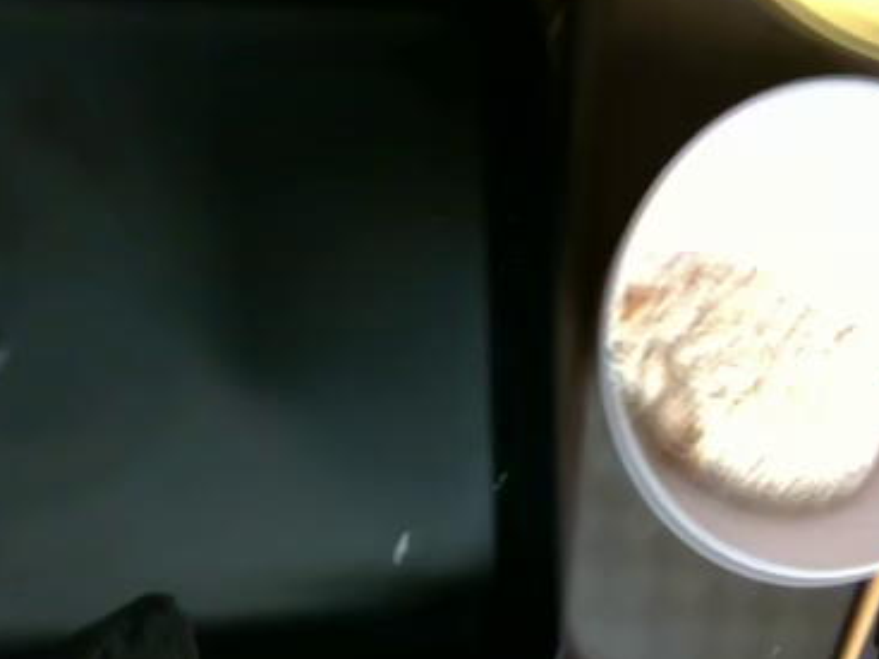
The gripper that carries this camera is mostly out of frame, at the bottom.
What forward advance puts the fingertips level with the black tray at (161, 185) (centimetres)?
12.4 cm.
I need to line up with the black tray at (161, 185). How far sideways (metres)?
Left 0.093 m.
